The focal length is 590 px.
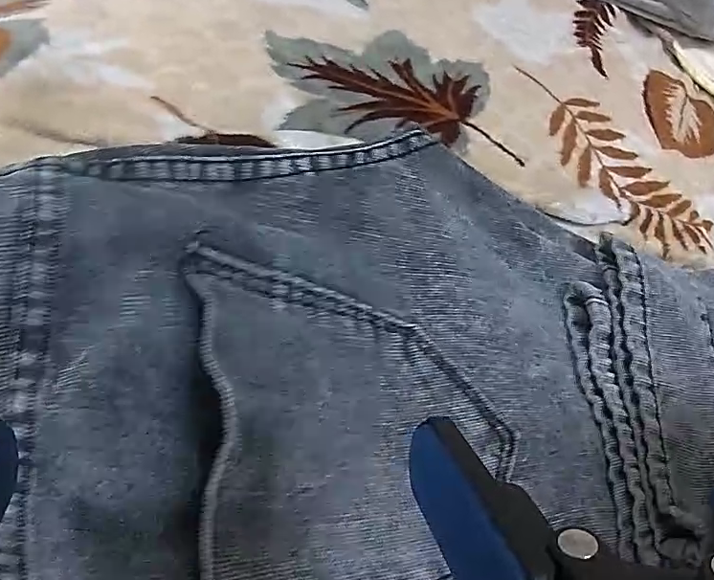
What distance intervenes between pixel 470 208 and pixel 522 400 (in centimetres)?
8.7

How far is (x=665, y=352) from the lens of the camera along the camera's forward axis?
0.864 ft

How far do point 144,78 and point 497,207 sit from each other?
0.591ft

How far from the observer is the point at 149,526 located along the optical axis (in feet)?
0.45

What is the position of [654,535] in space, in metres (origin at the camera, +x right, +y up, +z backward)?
(0.139, -0.106, -0.222)

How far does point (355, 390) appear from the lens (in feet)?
0.64

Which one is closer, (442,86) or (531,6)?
(442,86)

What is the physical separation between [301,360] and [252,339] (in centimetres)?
2.0

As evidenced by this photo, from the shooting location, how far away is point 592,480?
0.22 meters

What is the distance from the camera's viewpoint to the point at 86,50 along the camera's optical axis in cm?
25.3

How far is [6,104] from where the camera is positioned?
0.21m

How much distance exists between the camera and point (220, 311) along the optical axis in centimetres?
16.6

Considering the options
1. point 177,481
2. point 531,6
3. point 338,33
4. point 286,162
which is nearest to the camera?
point 177,481

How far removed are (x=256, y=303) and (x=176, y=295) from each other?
1.07 inches

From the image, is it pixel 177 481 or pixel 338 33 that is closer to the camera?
pixel 177 481

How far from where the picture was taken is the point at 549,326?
0.26 m

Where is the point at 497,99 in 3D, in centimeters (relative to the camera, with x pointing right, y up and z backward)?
(9.5, 12.0, -36.1)

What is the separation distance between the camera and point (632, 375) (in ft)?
0.82

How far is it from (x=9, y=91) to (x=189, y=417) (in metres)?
0.18

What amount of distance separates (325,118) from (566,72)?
241 mm

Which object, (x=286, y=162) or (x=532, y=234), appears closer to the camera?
(x=286, y=162)

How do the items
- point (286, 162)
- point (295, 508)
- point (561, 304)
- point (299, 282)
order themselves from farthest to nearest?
point (561, 304), point (286, 162), point (299, 282), point (295, 508)

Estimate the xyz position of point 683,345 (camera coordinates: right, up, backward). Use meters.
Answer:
(0.172, -0.029, -0.270)
